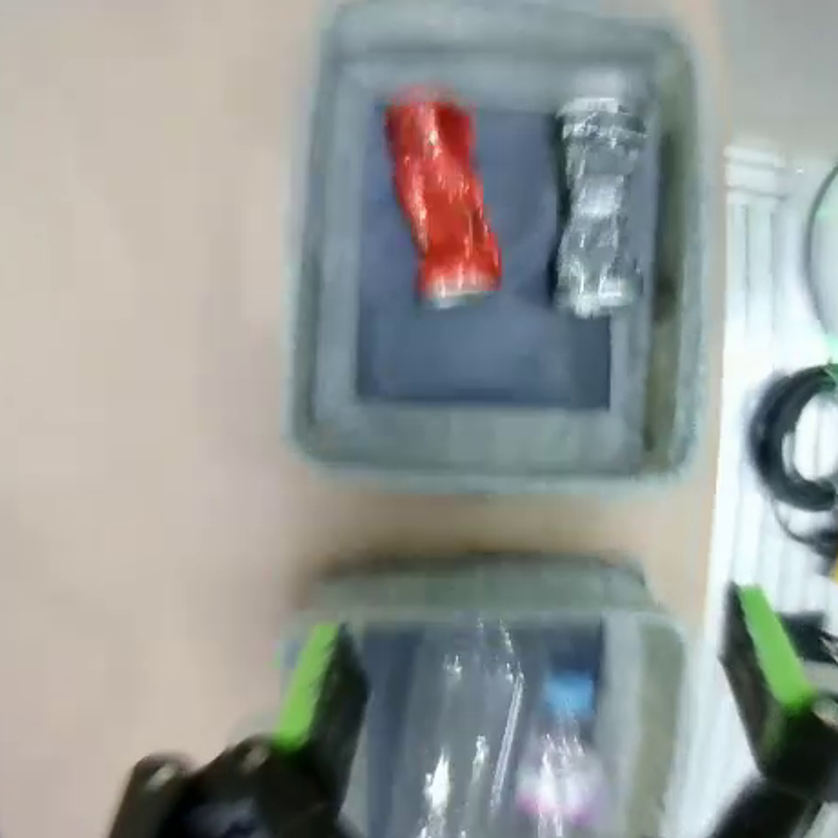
**Question:** After turning the image 90 degrees clockwise, is the silver can at x=597, y=208 above or below the red can at x=440, y=197?
**Answer:** Below

**Question:** In a swap of the red can at x=440, y=197 and the silver can at x=597, y=208, is the silver can at x=597, y=208's trip across the image toward the left or right?
**Answer:** Left

